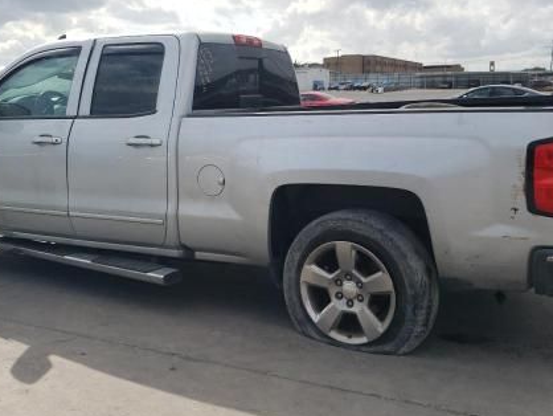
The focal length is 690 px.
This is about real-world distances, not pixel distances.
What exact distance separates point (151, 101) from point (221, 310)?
1505 millimetres

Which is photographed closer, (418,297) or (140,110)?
(418,297)

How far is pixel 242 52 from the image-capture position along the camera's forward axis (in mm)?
5007

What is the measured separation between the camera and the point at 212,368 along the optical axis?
12.4 ft

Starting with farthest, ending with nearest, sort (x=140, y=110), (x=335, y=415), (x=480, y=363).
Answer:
(x=140, y=110) → (x=480, y=363) → (x=335, y=415)

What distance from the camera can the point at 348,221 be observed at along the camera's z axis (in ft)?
12.5

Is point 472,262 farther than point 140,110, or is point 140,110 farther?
point 140,110

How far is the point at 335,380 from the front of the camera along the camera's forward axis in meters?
3.59

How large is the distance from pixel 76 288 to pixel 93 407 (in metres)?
2.11

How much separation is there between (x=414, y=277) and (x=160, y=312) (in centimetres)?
189

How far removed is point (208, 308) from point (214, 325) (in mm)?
365

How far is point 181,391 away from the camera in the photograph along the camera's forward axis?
349cm

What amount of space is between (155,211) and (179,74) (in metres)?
0.91

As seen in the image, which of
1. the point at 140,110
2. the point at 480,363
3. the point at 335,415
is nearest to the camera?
the point at 335,415

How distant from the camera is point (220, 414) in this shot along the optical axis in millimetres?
3253

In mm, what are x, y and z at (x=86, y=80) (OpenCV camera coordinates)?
(-1353, -909, 4822)

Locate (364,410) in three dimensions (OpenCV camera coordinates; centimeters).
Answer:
(41, 94, 328)

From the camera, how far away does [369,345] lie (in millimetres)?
3914

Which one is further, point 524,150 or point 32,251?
point 32,251

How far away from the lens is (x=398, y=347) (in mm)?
3844

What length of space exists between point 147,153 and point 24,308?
145cm

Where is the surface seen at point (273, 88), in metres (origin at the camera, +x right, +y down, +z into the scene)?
(-0.03, -0.94, 5.34)

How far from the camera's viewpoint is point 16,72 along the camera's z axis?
5.26m
